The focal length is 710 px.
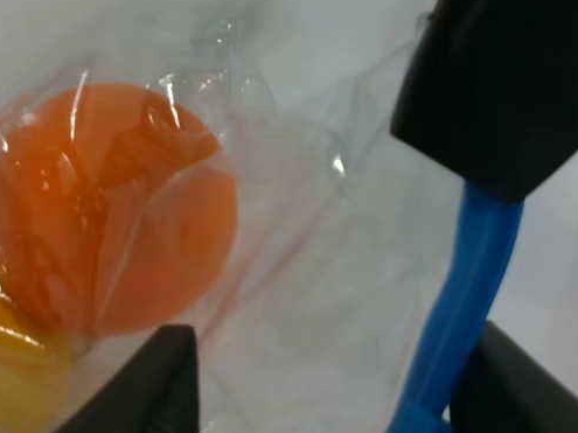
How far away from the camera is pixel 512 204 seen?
105mm

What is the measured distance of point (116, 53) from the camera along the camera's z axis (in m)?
0.259

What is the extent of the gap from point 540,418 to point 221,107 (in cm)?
17.1

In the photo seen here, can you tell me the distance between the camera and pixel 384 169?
0.229 meters

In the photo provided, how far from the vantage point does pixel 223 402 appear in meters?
0.211

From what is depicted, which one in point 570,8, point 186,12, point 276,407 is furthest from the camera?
point 186,12

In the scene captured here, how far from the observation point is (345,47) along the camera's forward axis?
25.1cm

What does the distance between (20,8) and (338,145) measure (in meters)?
0.136

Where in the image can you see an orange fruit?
(104, 210)

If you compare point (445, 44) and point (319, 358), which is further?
point (319, 358)

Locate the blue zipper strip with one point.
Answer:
(464,302)

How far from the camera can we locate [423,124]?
0.329ft

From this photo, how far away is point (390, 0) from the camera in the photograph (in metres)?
0.254

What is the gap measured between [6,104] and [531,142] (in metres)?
0.211

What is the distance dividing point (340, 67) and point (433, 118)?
0.505 feet

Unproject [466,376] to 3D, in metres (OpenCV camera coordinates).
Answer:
(0.028, 0.025, 0.113)

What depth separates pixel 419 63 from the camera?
9.7 centimetres

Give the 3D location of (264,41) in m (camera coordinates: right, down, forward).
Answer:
(-0.009, -0.063, 0.256)

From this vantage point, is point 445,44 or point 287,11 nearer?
point 445,44
